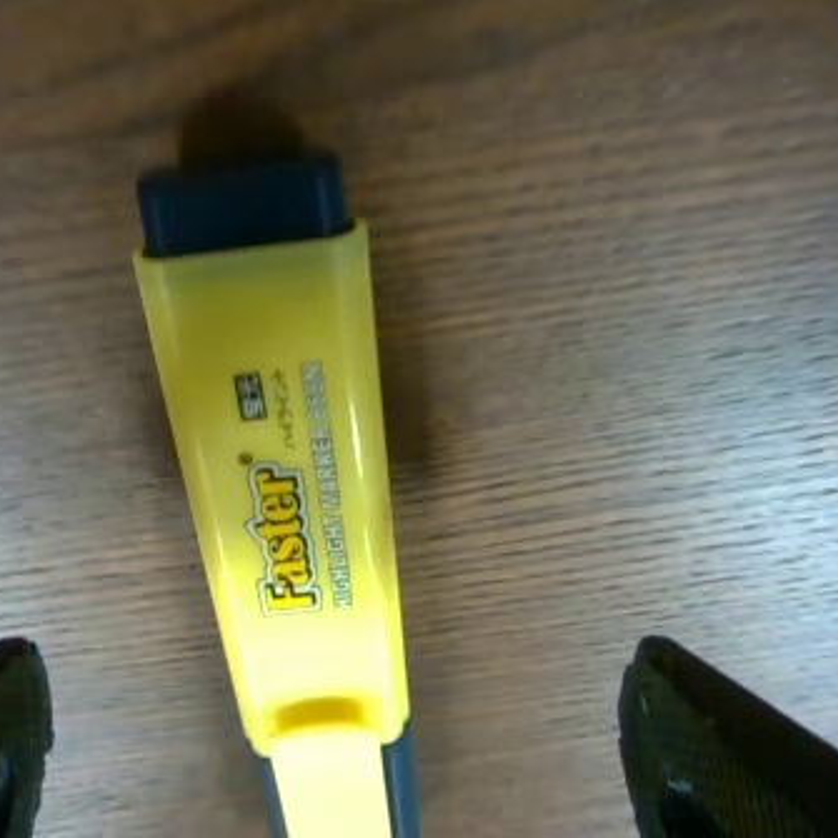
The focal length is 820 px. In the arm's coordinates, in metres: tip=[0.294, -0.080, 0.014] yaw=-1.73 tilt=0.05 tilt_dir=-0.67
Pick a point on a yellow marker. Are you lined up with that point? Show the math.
Yellow marker: at (256, 288)
Where the gripper would land: (335, 616)
Gap right in the picture ~ -0.008 m
Gap up in the picture ~ 0.044 m
Picture right, in the arm's axes = (cos(yaw), sin(yaw)) = (cos(-1.73), sin(-1.73)) = (-0.159, -0.987)
Picture up, in the arm's axes = (-sin(yaw), cos(yaw)) = (0.987, -0.159)
Move = gap right * picture right + gap up * picture up = -0.008 * (-0.159, -0.987) + 0.044 * (0.987, -0.159) = (0.045, 0.001) m
Goal = tip + move = (0.294, -0.080) + (0.045, 0.001) = (0.339, -0.079) m
Length of the move = sqrt(0.045**2 + 0.001**2) = 0.045 m
Lined up (within 0.02 m)? 0.045 >= 0.02, so no
